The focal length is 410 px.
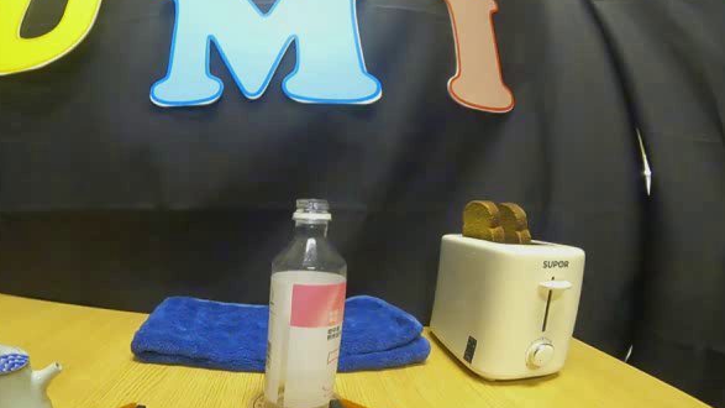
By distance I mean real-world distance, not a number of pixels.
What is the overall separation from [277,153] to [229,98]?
121 mm

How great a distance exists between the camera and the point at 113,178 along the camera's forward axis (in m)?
0.490

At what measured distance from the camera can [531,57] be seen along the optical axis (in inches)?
27.34

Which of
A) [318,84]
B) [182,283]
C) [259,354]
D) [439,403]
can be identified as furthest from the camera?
[318,84]

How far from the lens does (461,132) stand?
2.076 feet

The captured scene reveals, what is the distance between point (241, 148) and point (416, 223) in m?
0.291

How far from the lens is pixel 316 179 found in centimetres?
56.5

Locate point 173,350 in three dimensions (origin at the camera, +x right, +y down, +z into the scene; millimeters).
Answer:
(-186, 172, 339)

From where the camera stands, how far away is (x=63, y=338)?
1.129ft

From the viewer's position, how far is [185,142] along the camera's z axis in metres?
0.520

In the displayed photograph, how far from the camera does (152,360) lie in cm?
33.3

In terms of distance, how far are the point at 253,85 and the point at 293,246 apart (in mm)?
371

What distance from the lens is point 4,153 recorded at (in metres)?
0.440

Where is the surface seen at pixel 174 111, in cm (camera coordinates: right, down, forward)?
(-26.7, -16.3, 51.7)

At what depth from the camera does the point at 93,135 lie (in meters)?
0.483

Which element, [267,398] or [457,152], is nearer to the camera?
[267,398]

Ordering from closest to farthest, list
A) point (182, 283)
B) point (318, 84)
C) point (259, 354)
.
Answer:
point (259, 354) → point (182, 283) → point (318, 84)

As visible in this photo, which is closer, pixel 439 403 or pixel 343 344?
pixel 439 403

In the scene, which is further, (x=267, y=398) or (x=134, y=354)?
(x=134, y=354)

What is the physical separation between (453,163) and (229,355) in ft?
1.519

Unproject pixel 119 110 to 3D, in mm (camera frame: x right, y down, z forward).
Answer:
(-355, -174, 495)

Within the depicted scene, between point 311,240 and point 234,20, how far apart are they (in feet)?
1.570

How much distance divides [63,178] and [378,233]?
498 millimetres
